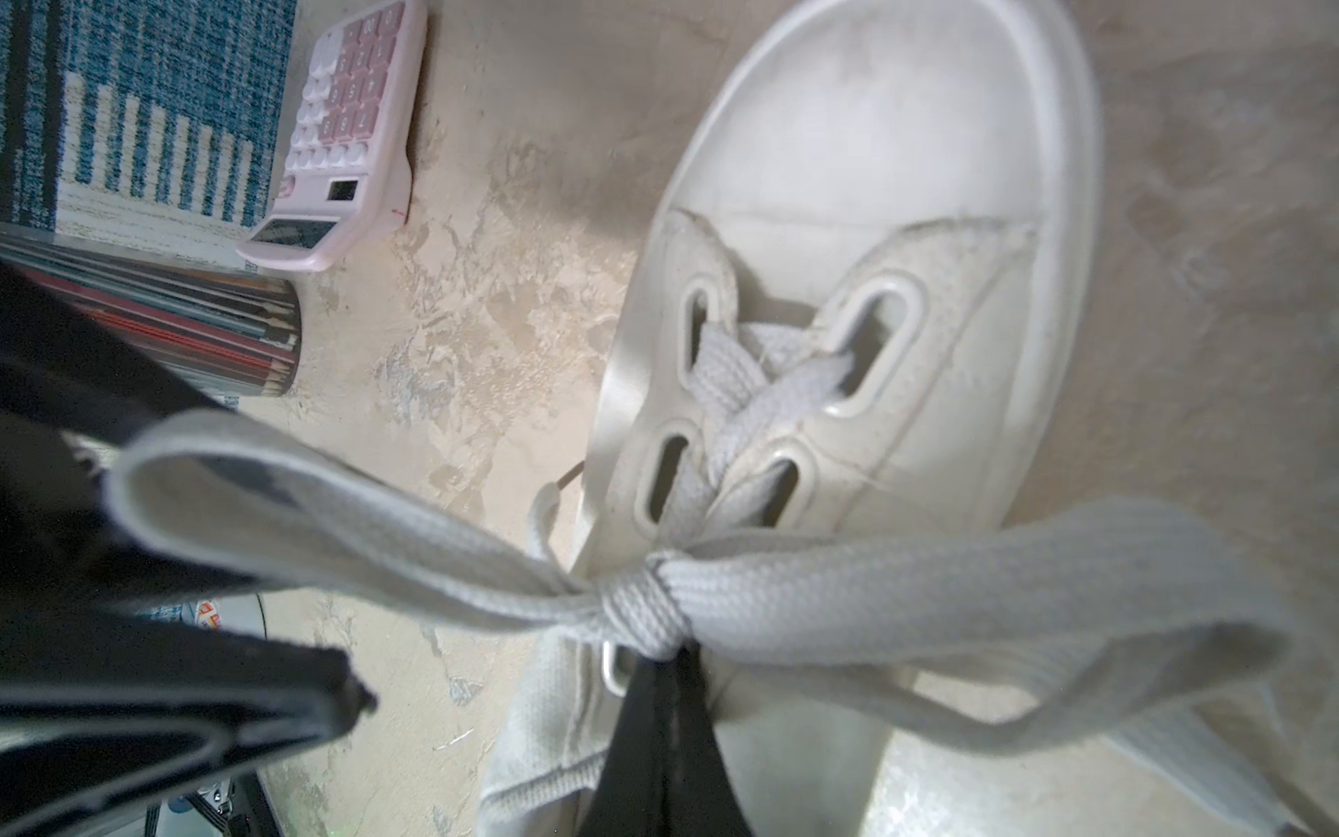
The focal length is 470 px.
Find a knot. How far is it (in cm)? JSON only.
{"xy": [644, 614], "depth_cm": 7.9}
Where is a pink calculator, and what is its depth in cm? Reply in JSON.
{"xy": [341, 199], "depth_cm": 24.6}
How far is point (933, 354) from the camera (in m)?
0.074
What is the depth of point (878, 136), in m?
0.077
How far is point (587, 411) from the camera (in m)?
0.184
